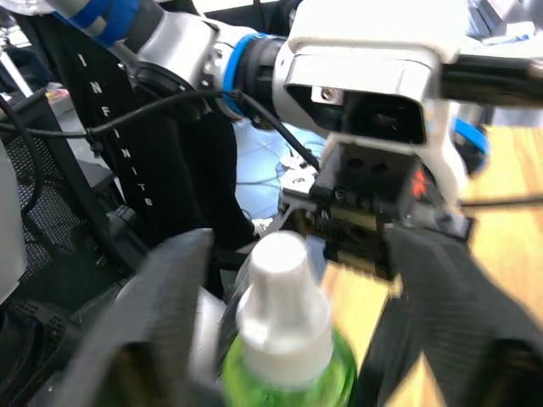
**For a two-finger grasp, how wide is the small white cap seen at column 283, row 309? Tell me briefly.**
Looks like 0.025 m.

